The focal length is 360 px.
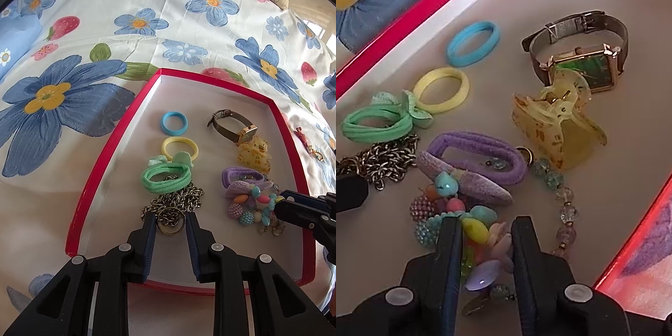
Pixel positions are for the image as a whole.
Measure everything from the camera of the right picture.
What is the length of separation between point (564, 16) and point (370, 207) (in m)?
0.17

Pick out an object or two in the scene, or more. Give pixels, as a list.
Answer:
- colourful beaded bracelet (472, 224)

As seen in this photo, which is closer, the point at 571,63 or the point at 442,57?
the point at 571,63

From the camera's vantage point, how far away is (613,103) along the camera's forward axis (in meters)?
0.17

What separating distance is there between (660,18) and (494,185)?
140 mm

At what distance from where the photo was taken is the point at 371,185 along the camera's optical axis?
0.19 metres

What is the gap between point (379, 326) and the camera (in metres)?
0.07

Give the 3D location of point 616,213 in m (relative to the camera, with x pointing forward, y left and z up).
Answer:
(0.137, -0.045, -0.019)

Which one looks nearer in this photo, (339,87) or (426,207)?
(426,207)

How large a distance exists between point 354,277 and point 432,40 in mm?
177

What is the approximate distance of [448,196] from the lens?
0.15 metres

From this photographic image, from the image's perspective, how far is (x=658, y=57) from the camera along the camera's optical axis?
0.562 feet

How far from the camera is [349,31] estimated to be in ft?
0.90

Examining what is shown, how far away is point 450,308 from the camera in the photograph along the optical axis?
0.08 meters

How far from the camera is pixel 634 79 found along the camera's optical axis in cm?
17.0

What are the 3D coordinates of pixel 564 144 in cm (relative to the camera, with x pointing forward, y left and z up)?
(14.5, -2.5, 0.9)

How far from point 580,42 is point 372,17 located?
18.5 cm

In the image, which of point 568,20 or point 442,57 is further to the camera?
point 442,57
